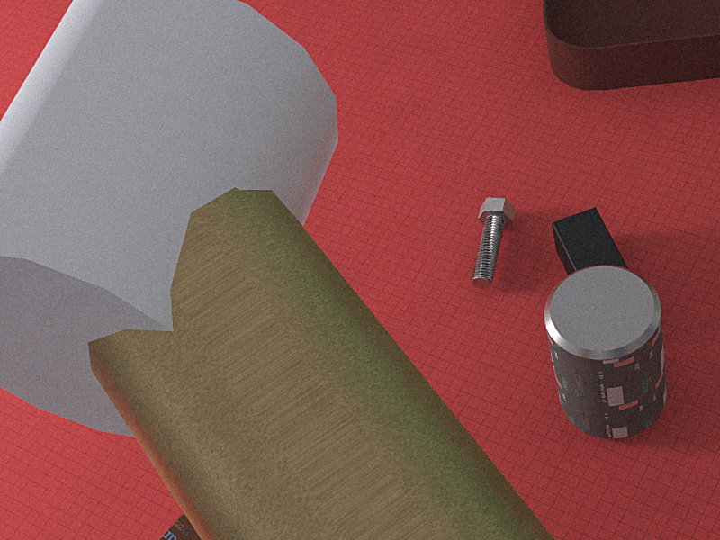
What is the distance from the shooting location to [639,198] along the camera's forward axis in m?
1.00

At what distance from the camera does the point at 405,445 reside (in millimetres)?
351

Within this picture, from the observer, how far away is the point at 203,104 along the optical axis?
0.40 meters

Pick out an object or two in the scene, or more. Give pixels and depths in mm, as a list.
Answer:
- bolt (491, 238): 986 mm

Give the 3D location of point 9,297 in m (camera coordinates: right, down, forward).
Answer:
(-0.107, 0.008, 0.389)

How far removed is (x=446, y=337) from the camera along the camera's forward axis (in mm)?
963

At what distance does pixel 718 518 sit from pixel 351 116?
19.04 inches

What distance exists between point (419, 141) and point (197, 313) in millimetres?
734

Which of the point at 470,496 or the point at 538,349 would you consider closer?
the point at 470,496

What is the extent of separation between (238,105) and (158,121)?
29mm

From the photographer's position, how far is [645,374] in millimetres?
825

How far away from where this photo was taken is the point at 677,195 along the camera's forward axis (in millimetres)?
994

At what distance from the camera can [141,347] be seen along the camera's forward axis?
378mm

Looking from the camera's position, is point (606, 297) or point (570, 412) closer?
point (606, 297)

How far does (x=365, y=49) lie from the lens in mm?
1173

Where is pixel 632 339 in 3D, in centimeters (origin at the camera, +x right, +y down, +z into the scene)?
(17.0, 4.4, 79.7)

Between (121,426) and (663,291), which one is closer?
(121,426)

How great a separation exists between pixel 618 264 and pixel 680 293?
5.7 centimetres
